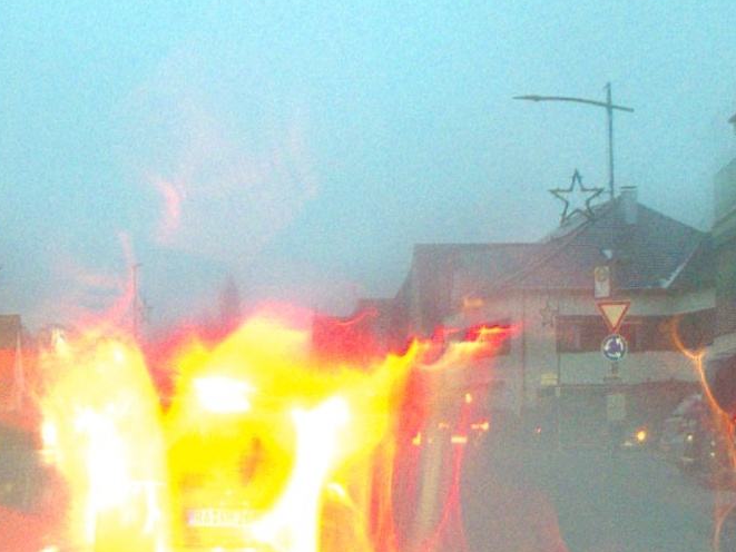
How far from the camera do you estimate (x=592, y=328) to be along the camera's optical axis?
141 feet

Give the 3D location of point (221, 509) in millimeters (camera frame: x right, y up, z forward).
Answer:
(-928, -1398, 11263)

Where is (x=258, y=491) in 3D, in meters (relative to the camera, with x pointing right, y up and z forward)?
(-0.68, -1.29, 11.27)

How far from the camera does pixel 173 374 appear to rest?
36.9 feet

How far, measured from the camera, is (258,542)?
11237mm

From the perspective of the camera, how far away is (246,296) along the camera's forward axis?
37.4 feet

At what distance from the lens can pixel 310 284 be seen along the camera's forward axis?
447 inches

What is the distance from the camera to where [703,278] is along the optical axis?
42788 mm

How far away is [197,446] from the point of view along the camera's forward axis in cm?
1127

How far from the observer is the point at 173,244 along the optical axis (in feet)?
37.2

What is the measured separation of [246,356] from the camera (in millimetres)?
11261
